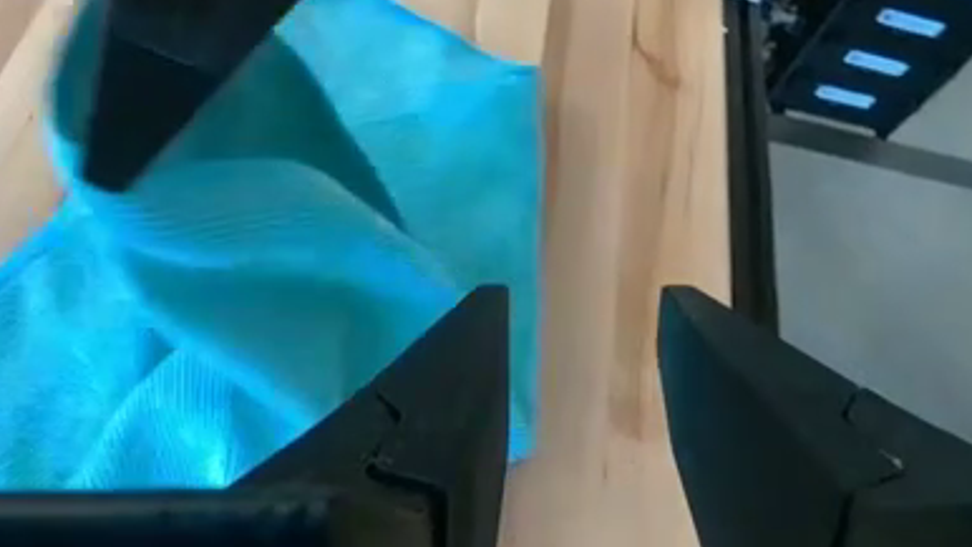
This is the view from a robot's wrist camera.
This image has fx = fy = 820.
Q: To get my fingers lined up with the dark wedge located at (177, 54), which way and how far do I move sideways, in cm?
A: Left by 9.8 cm.
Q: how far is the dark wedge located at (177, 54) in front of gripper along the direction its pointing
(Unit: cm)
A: 10.9 cm.
